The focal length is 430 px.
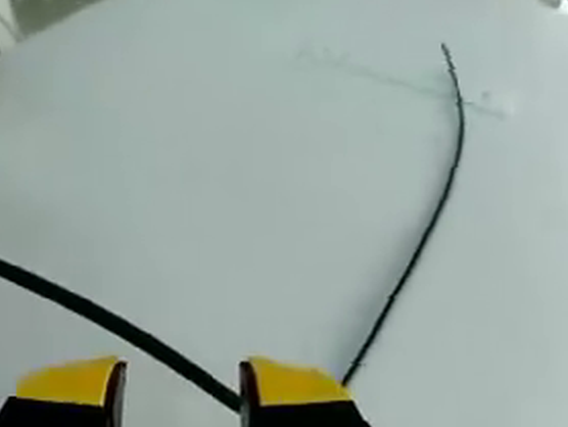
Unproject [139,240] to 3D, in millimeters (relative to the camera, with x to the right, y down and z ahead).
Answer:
(-117, 23, 342)

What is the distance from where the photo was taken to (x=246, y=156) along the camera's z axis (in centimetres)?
42.1

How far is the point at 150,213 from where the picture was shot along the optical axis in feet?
1.191

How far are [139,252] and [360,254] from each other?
0.177m

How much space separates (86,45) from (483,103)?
1.925 feet

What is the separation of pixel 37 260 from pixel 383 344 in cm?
27.9

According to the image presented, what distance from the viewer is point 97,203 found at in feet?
1.204

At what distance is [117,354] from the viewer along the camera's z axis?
0.273 m

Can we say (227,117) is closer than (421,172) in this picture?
No

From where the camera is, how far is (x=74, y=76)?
1.710ft

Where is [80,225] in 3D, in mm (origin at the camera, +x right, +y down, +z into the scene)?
(-174, 14, 347)

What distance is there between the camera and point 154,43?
0.591m

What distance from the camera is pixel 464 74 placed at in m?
0.561

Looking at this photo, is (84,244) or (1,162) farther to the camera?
(1,162)

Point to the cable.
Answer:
[109,325]

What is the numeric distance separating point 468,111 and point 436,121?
6.1cm

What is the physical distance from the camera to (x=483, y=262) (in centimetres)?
34.8

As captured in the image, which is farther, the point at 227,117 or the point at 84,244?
the point at 227,117
